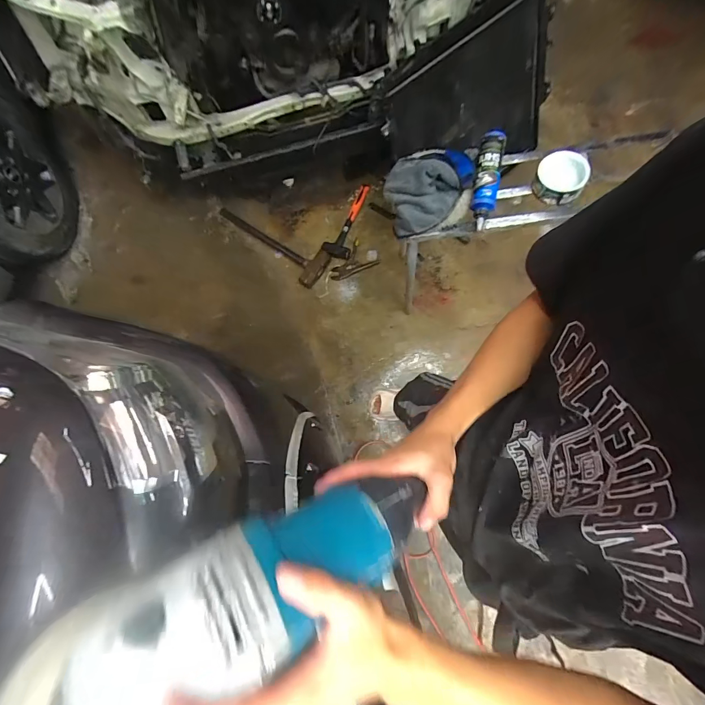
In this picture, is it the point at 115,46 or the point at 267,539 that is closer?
the point at 267,539

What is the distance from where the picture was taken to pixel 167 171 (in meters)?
1.339

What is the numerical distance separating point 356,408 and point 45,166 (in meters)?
1.610

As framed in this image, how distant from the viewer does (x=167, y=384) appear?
0.509 m

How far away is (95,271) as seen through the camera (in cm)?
165.6

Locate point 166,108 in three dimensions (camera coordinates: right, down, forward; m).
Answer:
(-0.567, -0.744, 1.097)

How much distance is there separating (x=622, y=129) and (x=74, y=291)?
2.506 meters

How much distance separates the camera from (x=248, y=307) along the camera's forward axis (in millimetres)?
1633

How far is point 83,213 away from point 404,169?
5.139 feet

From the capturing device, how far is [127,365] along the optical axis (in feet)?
1.593

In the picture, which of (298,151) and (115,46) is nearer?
(115,46)

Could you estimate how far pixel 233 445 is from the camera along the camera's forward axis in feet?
1.677

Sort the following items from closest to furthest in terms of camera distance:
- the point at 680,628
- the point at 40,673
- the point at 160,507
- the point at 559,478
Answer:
the point at 680,628
the point at 40,673
the point at 559,478
the point at 160,507

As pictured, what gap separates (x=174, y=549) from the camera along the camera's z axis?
36.4 cm

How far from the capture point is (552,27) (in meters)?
1.295

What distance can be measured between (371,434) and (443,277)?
705mm

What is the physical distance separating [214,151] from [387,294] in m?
0.805

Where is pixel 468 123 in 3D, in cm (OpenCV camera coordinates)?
(40.9, -81.0, 127.1)

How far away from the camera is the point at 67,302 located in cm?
158.6

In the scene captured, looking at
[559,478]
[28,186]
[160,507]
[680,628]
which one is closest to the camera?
[680,628]

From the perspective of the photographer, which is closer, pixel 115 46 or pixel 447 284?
pixel 115 46

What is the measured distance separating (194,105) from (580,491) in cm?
133.1

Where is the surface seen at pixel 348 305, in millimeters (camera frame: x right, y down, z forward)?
(-18, -196, 1492)
